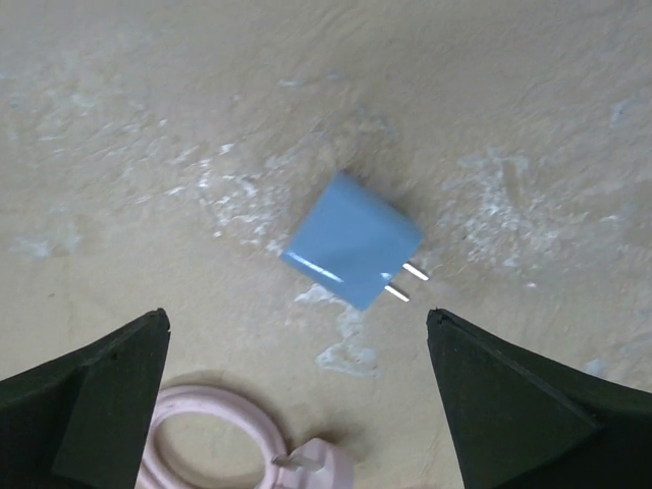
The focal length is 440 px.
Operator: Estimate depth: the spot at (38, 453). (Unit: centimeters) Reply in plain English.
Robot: The spot at (38, 453) lies at roughly 7.4 cm from the camera.
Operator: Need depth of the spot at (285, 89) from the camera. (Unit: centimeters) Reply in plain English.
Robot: Seen from the camera, the spot at (285, 89) lies at a depth of 18.1 cm.
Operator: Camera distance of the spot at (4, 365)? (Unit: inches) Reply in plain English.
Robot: The depth of the spot at (4, 365) is 9.8 in.
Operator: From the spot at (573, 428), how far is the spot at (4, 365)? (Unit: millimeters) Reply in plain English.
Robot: The Euclidean distance from the spot at (573, 428) to the spot at (4, 365) measures 293 mm.
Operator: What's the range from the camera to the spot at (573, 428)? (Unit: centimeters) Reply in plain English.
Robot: The spot at (573, 428) lies at roughly 7.4 cm from the camera.
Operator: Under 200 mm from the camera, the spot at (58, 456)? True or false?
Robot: True.
